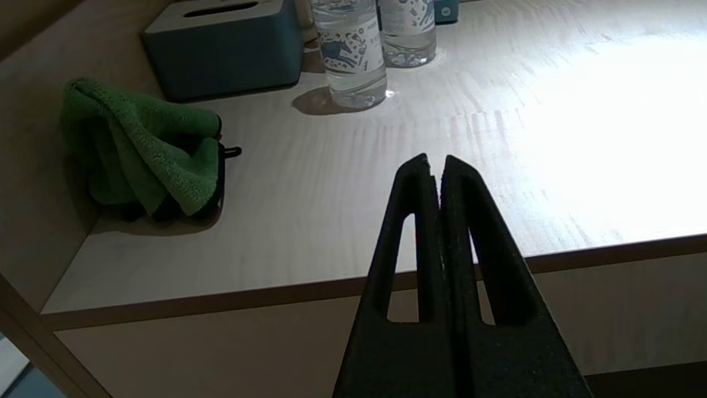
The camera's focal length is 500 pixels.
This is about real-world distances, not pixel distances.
Straight-line distance, pixel x=654, y=182 to pixel x=159, y=79: 0.535 m.
The distance from the camera to pixel x=157, y=233 comes out to 0.438 m.
The Euclidean distance from pixel x=244, y=175 to pixel x=157, y=233 measures 0.094 m.
Measured from the camera, pixel x=654, y=182 is 0.382 m away.
The distance between the lens and pixel x=551, y=200 is 0.387 m.
The actual distance between pixel x=45, y=301 and pixel x=551, y=200 is close to 0.394 m.
Looking at pixel x=45, y=301 and pixel x=481, y=136, the one further back is pixel x=481, y=136.
